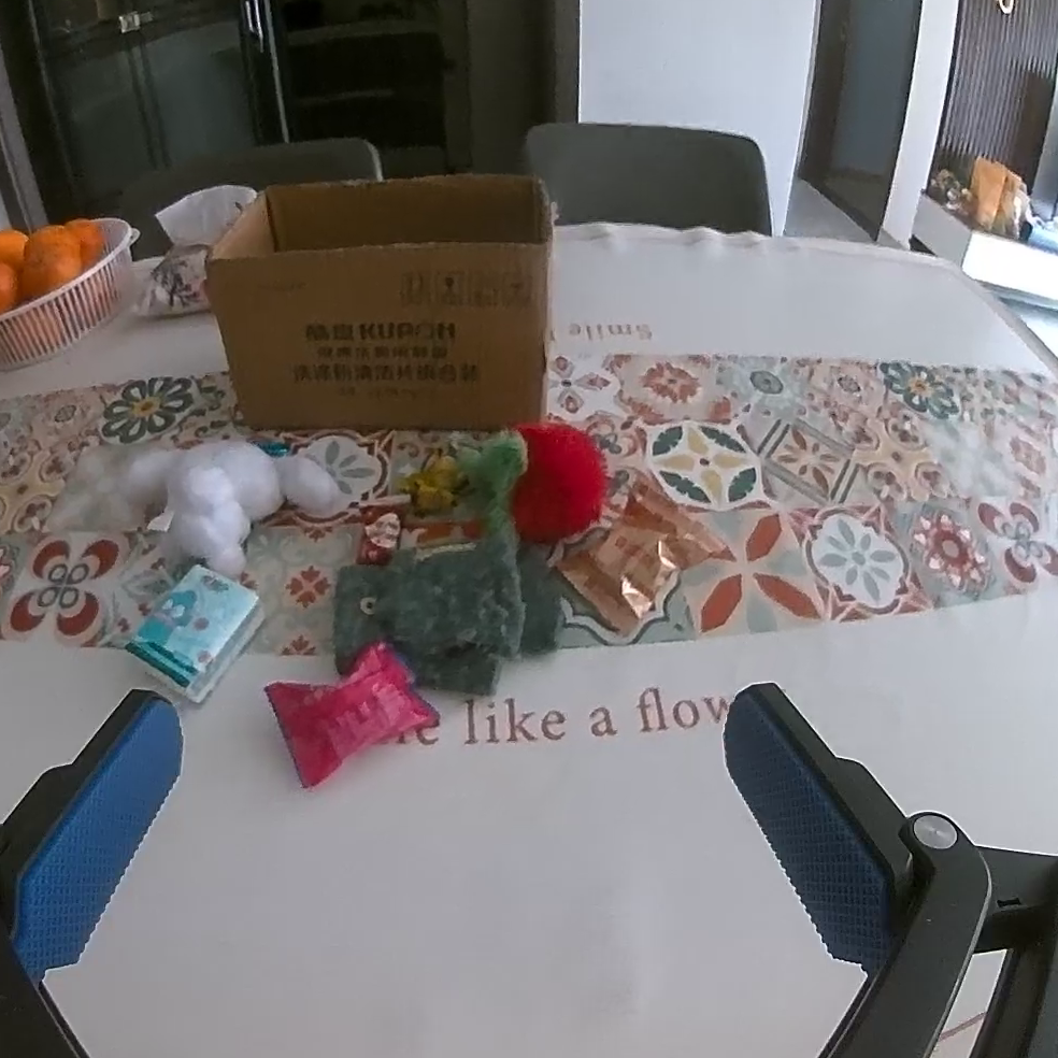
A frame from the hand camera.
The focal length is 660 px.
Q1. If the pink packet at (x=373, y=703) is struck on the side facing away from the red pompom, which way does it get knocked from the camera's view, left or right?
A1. Right

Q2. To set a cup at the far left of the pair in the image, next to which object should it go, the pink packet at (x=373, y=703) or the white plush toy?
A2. The white plush toy

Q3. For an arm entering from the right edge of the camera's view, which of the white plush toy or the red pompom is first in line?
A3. The red pompom

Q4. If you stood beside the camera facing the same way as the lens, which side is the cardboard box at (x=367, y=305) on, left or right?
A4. Left

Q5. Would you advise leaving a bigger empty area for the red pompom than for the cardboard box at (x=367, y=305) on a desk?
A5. No

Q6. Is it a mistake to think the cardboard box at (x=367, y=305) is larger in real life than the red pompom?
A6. No

